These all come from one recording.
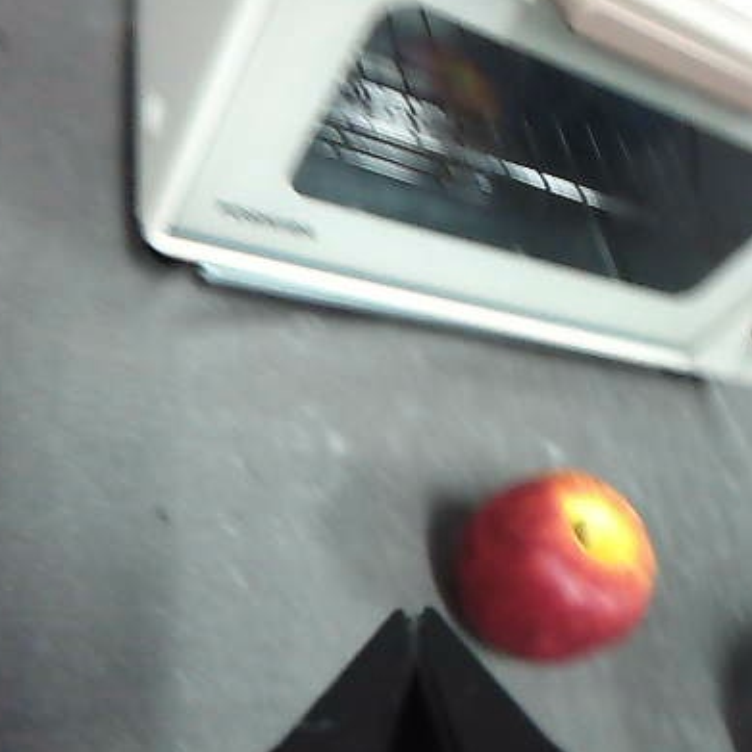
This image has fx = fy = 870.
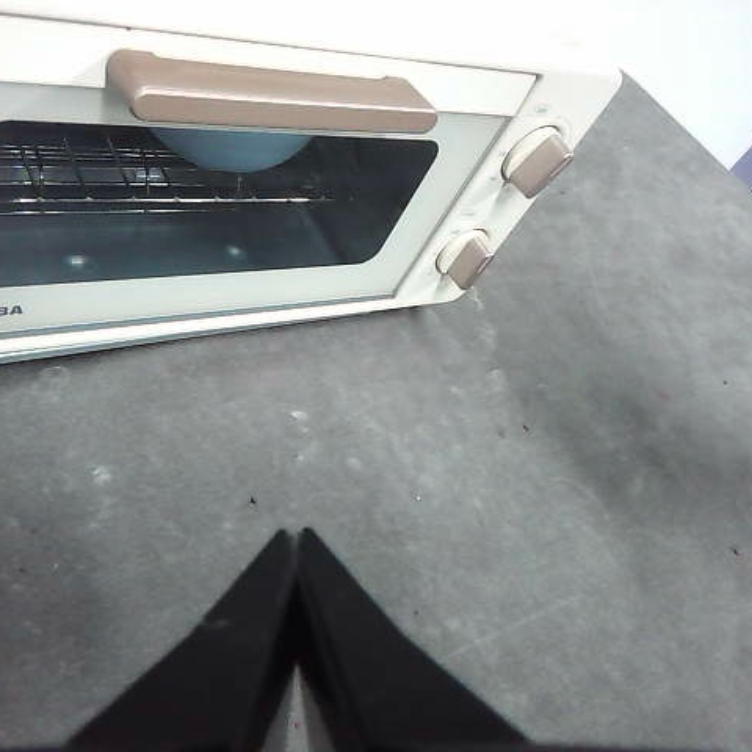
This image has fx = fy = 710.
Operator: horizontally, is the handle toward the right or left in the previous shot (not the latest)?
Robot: right
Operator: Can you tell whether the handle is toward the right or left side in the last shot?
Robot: left
